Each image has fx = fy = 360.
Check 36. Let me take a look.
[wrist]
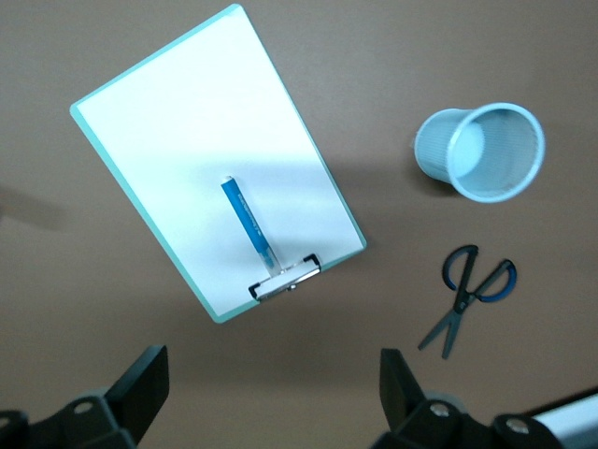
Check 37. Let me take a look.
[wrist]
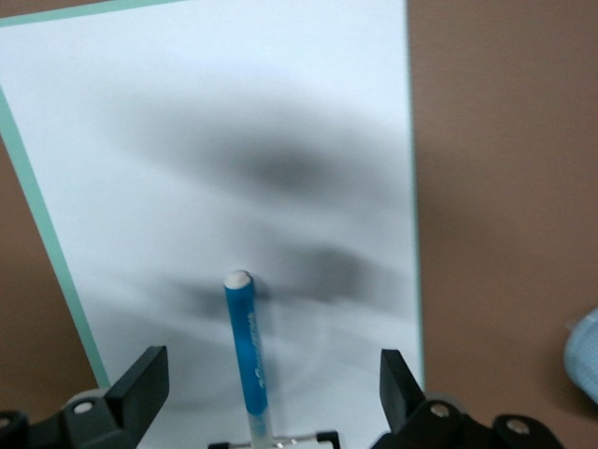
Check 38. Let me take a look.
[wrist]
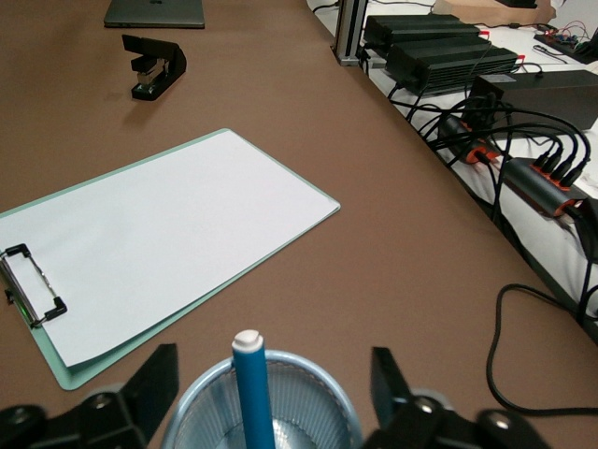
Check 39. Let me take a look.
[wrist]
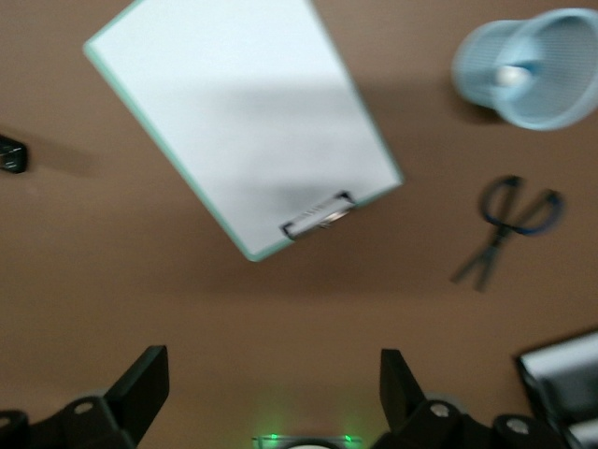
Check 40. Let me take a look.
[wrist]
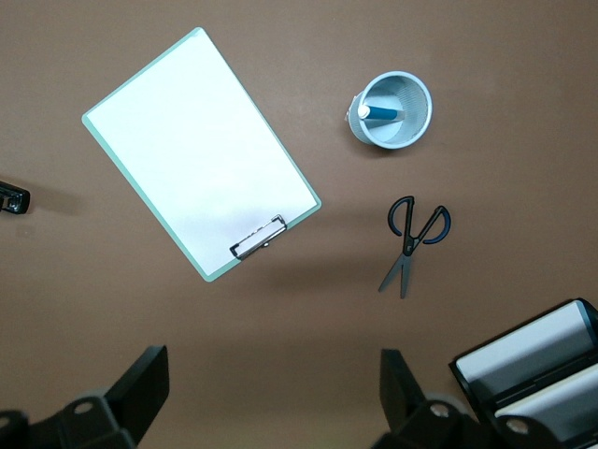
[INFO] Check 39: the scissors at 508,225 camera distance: 45.4 centimetres
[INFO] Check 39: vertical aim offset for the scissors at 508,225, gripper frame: 2.6 centimetres up
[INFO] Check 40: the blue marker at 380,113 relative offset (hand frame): 12.2 centimetres right, then 17.3 centimetres up, then 34.6 centimetres forward
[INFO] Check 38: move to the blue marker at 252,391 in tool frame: 1.2 centimetres left, then 1.7 centimetres down, then 0.1 centimetres forward
